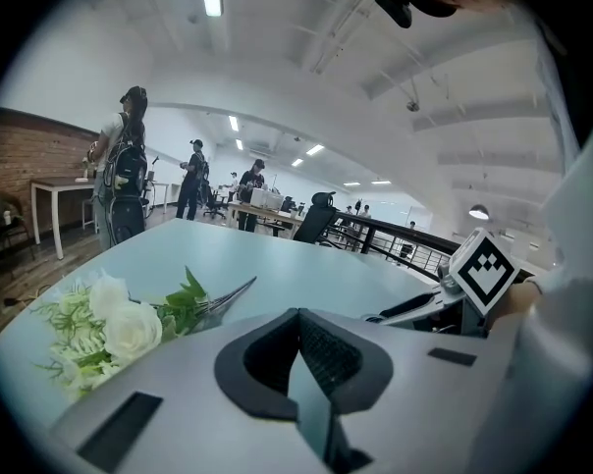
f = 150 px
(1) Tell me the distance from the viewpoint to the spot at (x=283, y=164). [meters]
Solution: roughly 5.14 meters
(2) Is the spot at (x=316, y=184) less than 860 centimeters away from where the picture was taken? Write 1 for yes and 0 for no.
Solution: 1
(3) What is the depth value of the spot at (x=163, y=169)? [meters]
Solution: roughly 2.83 meters
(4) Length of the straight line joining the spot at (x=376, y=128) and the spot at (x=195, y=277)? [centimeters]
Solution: roughly 366 centimeters
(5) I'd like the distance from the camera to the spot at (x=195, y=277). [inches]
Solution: roughly 9 inches
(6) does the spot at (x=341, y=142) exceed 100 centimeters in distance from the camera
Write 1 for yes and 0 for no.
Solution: 1
